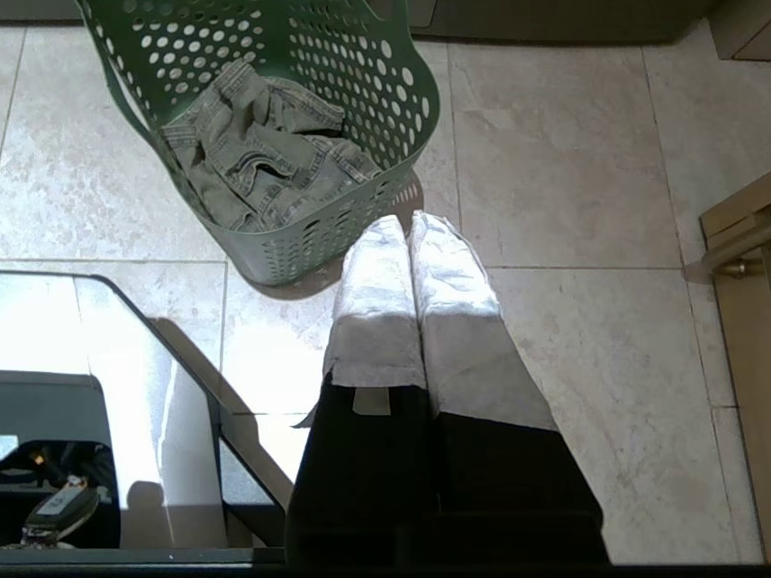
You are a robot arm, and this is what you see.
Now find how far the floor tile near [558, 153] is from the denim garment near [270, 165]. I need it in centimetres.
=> approx 44.2 cm
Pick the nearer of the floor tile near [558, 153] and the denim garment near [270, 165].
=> The denim garment sits closer.
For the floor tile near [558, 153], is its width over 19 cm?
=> yes
